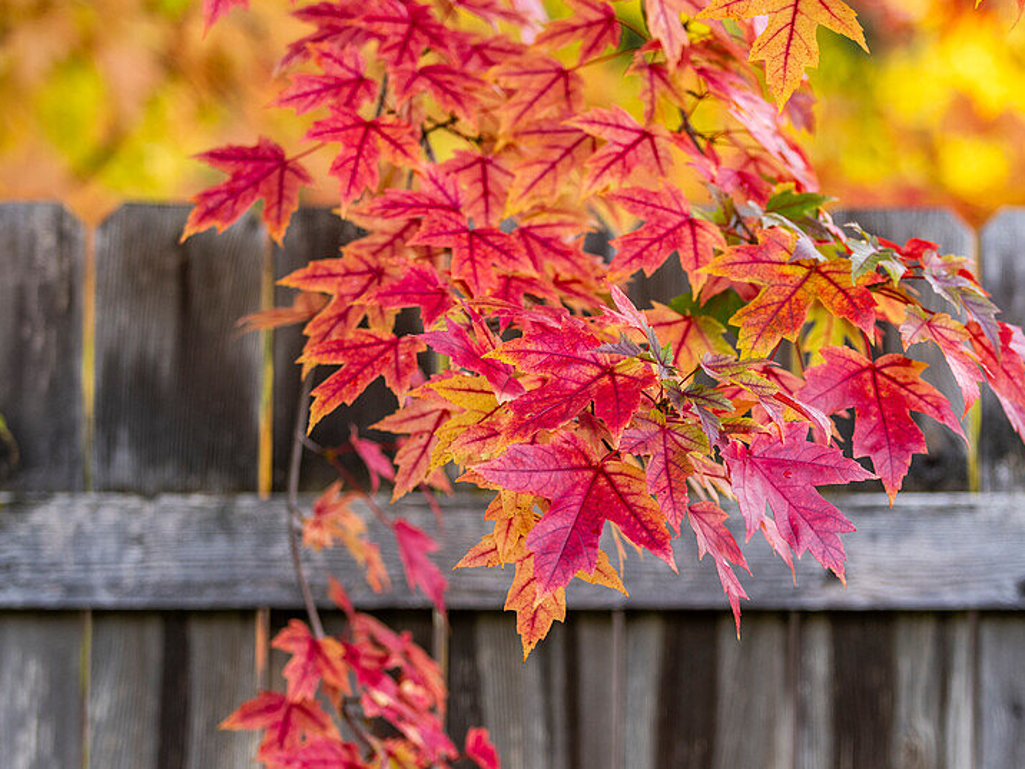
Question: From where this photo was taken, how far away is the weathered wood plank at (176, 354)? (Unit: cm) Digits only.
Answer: 98

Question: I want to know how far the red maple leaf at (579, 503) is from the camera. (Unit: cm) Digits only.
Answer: 54

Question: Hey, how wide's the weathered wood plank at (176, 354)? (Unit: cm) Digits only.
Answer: 14

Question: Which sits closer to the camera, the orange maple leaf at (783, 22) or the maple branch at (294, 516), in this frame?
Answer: orange maple leaf

